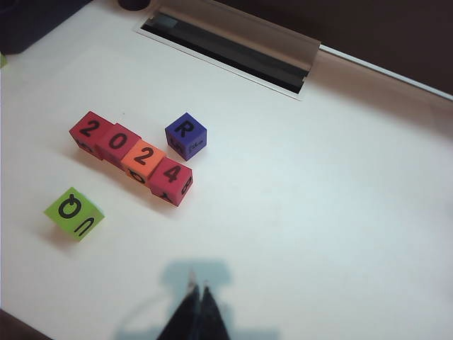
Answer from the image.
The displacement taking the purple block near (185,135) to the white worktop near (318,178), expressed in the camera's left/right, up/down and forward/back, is 23 cm right, 7 cm down and 4 cm forward.
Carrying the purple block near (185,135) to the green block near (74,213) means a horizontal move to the left in the frame.
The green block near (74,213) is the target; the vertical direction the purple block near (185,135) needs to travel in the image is down.
